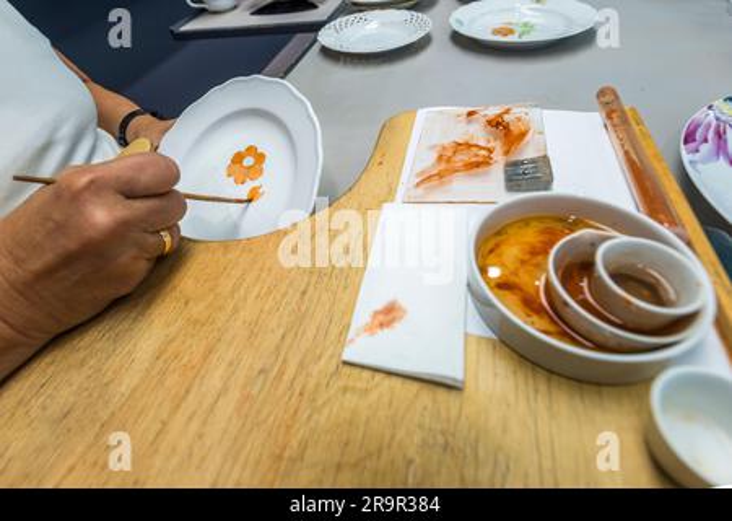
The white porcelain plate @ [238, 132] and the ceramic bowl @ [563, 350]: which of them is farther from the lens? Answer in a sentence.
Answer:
It's the white porcelain plate.
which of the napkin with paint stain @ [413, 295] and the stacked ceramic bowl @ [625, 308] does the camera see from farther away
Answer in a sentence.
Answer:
I'd go with the napkin with paint stain.
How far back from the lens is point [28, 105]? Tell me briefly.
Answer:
Depth: 0.484 m.
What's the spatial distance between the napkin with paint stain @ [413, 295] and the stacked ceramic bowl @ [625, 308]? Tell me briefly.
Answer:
Best guess: 0.126 m.
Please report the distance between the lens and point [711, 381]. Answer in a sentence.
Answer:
Its depth is about 0.258 m.
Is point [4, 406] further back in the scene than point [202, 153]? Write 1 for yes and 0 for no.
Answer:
0
